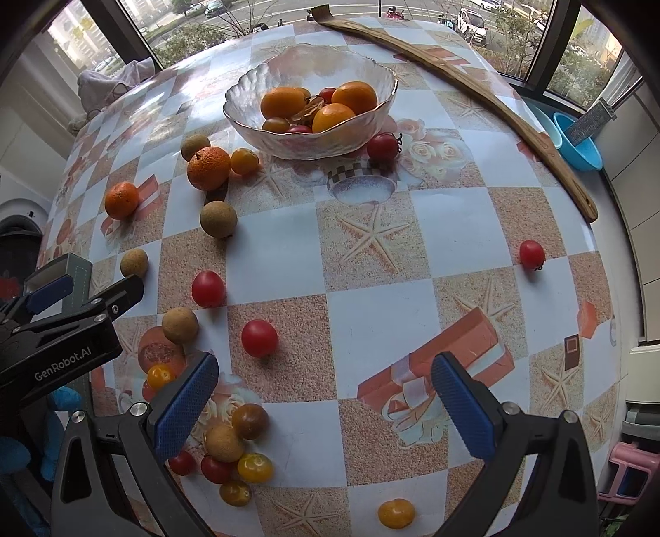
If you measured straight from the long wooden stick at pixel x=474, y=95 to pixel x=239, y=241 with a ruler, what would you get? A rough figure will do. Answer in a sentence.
The estimated distance from pixel x=239, y=241 to the long wooden stick at pixel x=474, y=95 is 27 cm.
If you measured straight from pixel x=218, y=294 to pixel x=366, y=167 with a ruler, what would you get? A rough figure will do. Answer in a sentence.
The estimated distance from pixel x=366, y=167 to pixel x=218, y=294 is 13 cm.
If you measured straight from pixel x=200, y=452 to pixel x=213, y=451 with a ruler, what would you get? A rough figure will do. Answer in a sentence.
The estimated distance from pixel x=213, y=451 to pixel x=200, y=452 is 4 cm.
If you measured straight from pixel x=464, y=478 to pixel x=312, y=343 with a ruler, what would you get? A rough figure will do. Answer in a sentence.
The estimated distance from pixel x=312, y=343 to pixel x=464, y=478 is 14 cm.
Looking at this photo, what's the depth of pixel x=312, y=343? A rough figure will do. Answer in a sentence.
The estimated depth of pixel x=312, y=343 from the camera is 15 cm.
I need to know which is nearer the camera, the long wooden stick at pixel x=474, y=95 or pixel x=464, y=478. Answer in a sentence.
When the long wooden stick at pixel x=474, y=95 and pixel x=464, y=478 are compared by distance to the camera, the closer is pixel x=464, y=478.
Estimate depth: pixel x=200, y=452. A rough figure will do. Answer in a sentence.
Pixel x=200, y=452 lies at roughly 14 cm from the camera.
